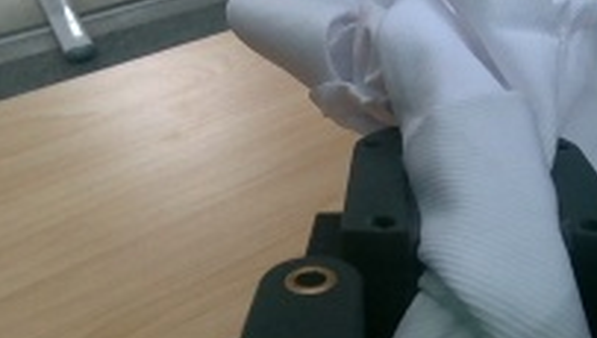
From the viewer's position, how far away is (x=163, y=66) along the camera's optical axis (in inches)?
18.67

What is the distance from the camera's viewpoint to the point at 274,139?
409 millimetres

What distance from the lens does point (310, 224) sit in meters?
0.356

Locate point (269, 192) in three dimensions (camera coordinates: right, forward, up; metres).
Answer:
(-0.015, 0.376, -0.013)

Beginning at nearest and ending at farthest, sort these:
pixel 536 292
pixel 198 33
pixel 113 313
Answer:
pixel 536 292 < pixel 113 313 < pixel 198 33

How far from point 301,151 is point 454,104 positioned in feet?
1.022

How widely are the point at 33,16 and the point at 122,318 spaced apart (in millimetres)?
1682

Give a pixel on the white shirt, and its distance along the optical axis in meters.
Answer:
(474,230), 0.077 meters

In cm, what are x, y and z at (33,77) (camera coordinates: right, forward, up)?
(-61.3, 160.6, 21.8)

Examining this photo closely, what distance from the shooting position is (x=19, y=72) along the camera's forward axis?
5.341 feet

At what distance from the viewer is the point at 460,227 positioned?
0.078m

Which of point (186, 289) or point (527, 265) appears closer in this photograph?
point (527, 265)

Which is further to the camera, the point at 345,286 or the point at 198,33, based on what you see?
the point at 198,33

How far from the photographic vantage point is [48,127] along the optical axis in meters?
0.432

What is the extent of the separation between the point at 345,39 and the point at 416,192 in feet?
0.196

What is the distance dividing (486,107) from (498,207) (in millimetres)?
16

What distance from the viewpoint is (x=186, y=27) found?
1.754 m

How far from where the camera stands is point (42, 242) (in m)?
0.362
